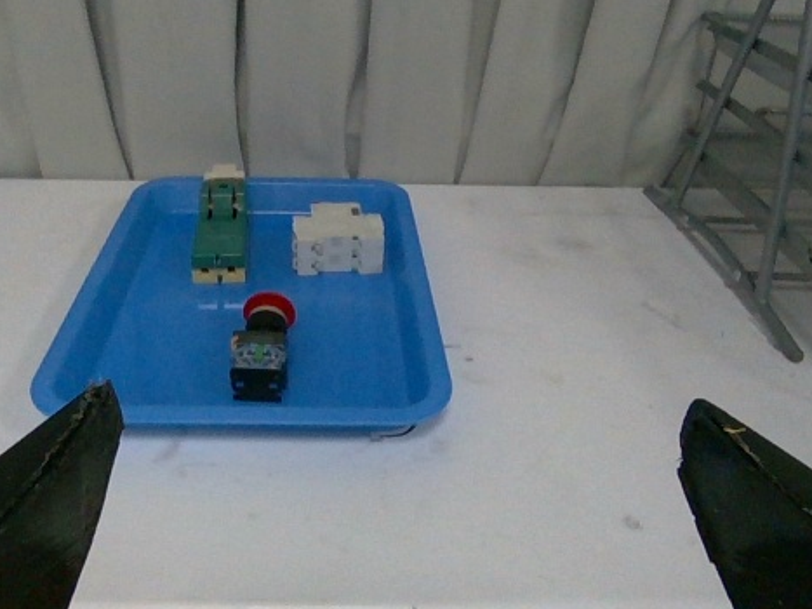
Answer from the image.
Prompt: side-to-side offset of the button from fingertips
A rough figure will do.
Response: left 52 millimetres

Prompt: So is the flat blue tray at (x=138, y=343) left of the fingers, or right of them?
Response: left

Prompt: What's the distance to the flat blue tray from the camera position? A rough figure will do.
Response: 514 millimetres

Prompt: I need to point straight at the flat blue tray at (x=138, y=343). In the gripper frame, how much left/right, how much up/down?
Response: left 148 millimetres and down 249 millimetres

